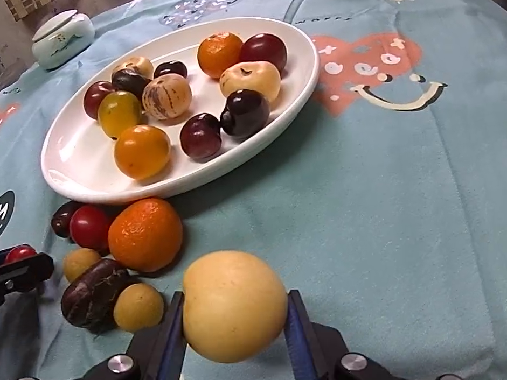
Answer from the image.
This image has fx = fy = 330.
**Question:** Trimming the picture strip by strip from its bottom, does the dark red fruit at (265, 46) survive longer than the pale yellow round fruit at (235, 298)?
**Answer:** yes

**Question:** If a radar at the camera scanned the scene, which of the dark red fruit at (265, 46) or the pale yellow round fruit at (235, 298) would give the longer echo delay?
**Answer:** the dark red fruit

**Question:** Would the horizontal pixel coordinate of the centre be smaller than that of the white plate at (76, 160)?
**Answer:** no

**Question:** Which direction of camera yaw, right or left, would take the white plate at (76, 160) farther from the middle of the image?
**Answer:** right

